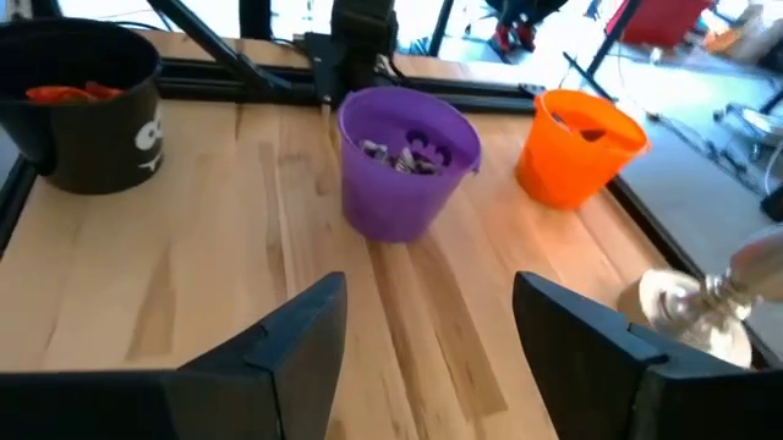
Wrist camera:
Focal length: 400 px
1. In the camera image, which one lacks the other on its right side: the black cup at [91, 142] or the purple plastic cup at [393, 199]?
the purple plastic cup
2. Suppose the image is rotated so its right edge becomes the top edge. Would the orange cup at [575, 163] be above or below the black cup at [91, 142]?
above
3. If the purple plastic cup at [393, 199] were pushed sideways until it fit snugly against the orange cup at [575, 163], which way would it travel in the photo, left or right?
right
